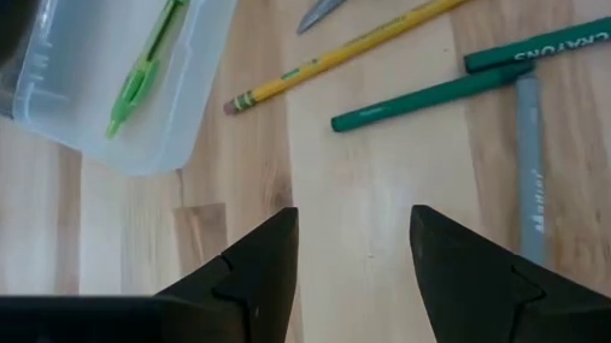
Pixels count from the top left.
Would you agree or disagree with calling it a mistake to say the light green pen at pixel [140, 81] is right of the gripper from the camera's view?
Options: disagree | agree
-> agree
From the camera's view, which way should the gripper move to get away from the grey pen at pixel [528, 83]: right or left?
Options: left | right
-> left
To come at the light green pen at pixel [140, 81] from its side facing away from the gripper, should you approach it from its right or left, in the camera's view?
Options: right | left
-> left
